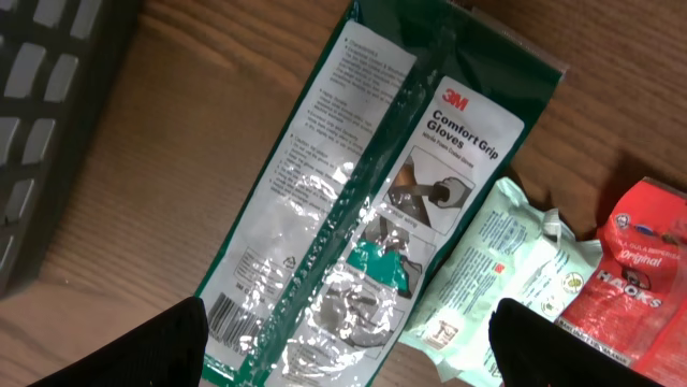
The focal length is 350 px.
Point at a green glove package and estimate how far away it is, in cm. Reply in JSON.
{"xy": [427, 91], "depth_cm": 21.1}
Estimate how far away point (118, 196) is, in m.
0.24
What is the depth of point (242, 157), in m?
0.24
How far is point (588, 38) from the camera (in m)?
0.22
